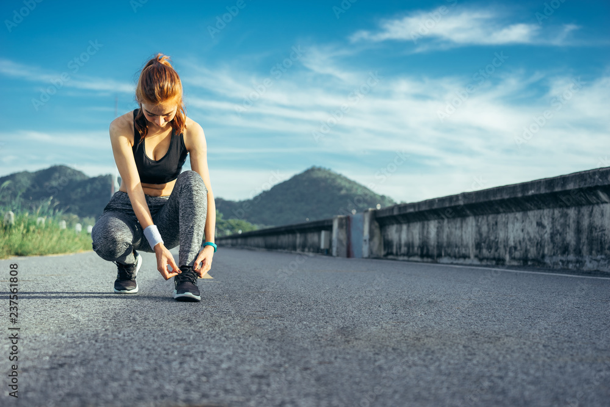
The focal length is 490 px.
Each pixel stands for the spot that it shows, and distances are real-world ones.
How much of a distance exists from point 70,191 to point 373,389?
70.0 m

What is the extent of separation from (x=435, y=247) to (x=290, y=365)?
22.3 feet

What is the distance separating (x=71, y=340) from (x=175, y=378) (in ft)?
2.30

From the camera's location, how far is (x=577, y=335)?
6.70ft

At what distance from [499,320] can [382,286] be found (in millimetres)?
1641

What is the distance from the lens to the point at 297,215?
77.8m

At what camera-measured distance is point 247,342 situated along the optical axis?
6.23ft

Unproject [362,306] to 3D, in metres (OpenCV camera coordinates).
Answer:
(0.34, 0.60, 2.90)

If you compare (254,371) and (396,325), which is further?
(396,325)

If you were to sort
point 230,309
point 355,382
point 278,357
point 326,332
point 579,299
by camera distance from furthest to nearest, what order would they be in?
point 579,299 → point 230,309 → point 326,332 → point 278,357 → point 355,382

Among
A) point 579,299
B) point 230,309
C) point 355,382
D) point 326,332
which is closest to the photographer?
point 355,382

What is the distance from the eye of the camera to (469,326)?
227 centimetres

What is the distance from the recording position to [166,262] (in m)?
2.85

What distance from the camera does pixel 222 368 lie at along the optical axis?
153cm

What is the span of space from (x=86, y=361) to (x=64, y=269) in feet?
13.8

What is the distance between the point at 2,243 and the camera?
7758 mm

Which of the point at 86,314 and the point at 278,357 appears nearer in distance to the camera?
the point at 278,357

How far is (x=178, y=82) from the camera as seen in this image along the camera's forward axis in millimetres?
3023

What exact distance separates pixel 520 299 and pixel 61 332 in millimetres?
2661

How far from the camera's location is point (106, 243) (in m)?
3.17

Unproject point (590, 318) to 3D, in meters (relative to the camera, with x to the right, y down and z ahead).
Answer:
(1.43, 0.58, 2.47)

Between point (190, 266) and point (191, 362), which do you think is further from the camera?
point (190, 266)

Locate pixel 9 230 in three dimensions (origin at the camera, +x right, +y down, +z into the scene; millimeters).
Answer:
(-5409, 502, 9008)
